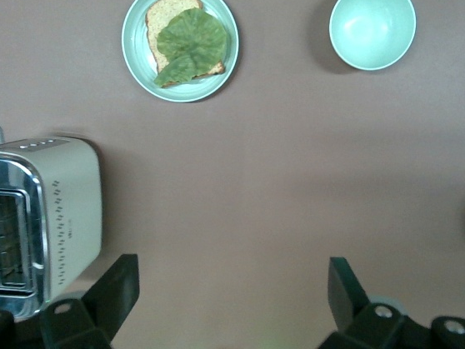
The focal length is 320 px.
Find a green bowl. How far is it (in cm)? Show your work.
Position in the image: (372, 22)
Endpoints: (329, 25), (415, 25)
Span in the image = 415 - 329 = 86 px
Actual span ~ 13.3 cm
Depth = focal length * actual span / span in the image = 320 * 13.3 / 86 = 49.5 cm
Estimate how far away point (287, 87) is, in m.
0.577
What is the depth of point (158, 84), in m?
0.548
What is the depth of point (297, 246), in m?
0.631
